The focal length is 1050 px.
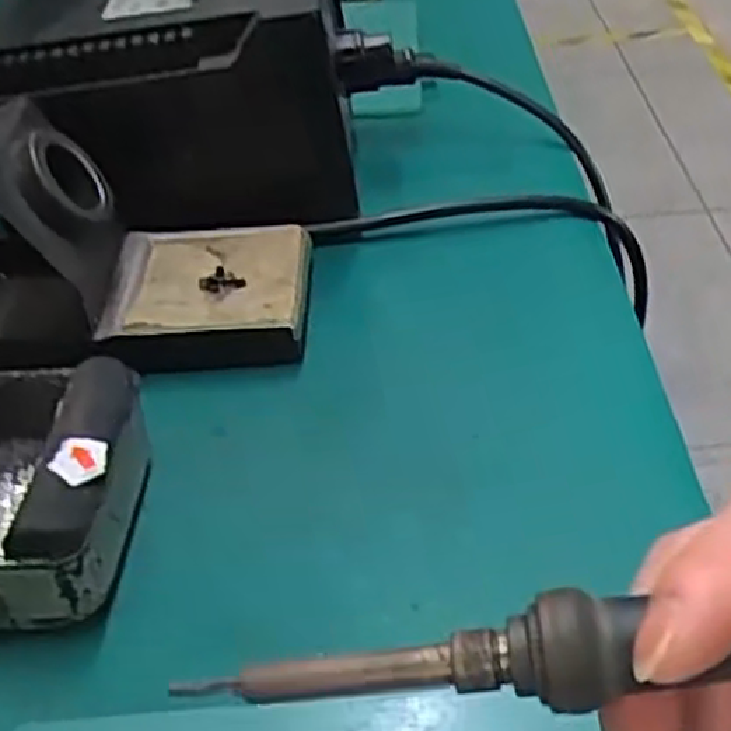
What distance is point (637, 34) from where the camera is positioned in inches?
93.26

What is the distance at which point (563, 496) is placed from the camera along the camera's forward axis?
0.29 metres

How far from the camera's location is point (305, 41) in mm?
379

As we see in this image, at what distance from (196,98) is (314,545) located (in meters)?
0.18

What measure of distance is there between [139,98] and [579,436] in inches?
8.02

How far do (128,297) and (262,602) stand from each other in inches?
5.46

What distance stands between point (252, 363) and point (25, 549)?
123mm

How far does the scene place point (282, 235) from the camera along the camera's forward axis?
397mm

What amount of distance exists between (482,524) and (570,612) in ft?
0.33

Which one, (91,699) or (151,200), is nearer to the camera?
(91,699)

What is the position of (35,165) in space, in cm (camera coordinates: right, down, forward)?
(-10.5, -6.4, 34.0)

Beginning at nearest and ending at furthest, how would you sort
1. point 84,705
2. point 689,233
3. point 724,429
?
point 84,705 → point 724,429 → point 689,233

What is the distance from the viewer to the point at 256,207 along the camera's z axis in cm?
40.9

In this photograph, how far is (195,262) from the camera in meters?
0.40

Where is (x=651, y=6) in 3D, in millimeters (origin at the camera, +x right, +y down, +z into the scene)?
(679, -851, 2500)

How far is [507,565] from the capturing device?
0.926ft

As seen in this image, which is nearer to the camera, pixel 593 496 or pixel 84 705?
pixel 84 705

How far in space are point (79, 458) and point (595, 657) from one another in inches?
5.76

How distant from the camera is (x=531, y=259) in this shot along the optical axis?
408 millimetres

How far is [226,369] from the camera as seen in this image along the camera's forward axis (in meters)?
0.36

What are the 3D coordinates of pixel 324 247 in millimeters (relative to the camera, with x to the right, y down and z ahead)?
(-16, -46, 414)

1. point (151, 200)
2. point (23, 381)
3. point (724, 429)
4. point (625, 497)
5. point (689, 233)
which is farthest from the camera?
point (689, 233)

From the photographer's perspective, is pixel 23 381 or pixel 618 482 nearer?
pixel 618 482
